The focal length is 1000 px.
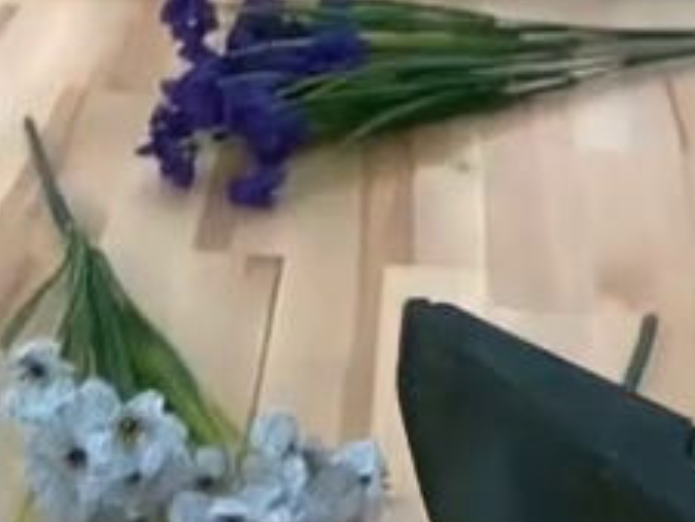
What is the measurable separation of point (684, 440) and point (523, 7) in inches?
22.86

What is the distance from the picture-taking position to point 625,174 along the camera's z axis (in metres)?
0.516

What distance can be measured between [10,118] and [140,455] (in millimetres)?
284

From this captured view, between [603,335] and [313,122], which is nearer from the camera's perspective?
[603,335]

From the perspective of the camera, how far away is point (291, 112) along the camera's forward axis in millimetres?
493

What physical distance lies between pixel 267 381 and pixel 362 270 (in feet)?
0.252

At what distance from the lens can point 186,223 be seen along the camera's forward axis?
0.482m

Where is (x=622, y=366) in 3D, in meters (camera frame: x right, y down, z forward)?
(0.102, 0.039, 0.428)

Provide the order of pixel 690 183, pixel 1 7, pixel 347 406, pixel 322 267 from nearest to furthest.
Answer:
pixel 347 406, pixel 322 267, pixel 690 183, pixel 1 7

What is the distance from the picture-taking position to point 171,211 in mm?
488

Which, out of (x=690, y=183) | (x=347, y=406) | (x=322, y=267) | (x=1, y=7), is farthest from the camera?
(x=1, y=7)

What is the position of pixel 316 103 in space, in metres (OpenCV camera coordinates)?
(-0.016, -0.079, 0.505)

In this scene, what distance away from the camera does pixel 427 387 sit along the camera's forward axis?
10.4cm

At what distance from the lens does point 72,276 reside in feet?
1.432

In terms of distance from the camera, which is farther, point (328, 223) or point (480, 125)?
point (480, 125)

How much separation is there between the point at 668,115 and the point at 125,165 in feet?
0.912

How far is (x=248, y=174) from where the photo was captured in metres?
0.489

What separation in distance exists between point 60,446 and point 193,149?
0.203 metres

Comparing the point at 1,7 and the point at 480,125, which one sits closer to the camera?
the point at 480,125

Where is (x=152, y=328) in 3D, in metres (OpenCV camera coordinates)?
(-0.079, 0.028, 0.402)

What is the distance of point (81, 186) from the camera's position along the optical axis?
1.642ft

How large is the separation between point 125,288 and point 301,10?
0.217 metres

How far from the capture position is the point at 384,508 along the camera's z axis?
0.362 meters
